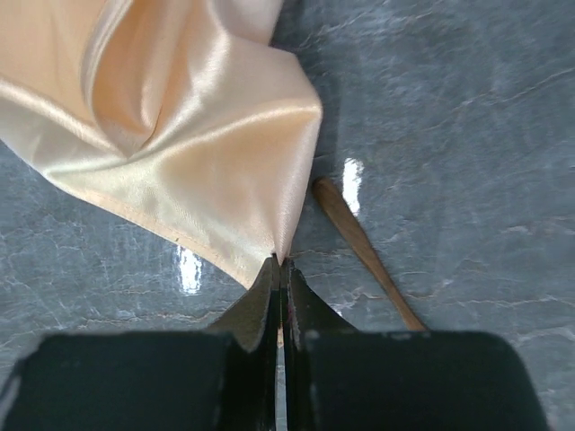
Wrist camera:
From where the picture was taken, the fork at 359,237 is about 18 centimetres away.
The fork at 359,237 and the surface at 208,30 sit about 12 centimetres from each other.
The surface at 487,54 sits 15 centimetres from the camera.
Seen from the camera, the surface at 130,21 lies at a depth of 15 centimetres.
